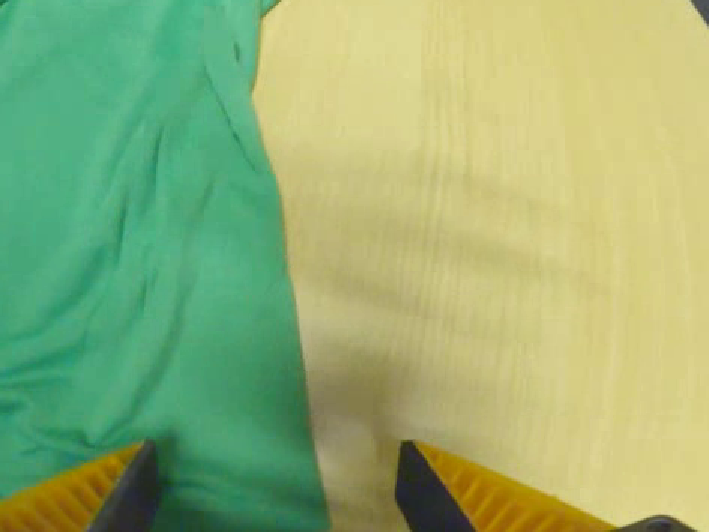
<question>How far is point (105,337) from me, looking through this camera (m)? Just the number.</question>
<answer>0.16</answer>
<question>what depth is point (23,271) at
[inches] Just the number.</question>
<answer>7</answer>
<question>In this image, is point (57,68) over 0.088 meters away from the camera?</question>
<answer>Yes</answer>
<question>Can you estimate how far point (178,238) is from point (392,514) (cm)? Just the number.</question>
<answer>15</answer>
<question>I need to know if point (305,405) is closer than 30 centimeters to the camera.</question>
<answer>Yes</answer>
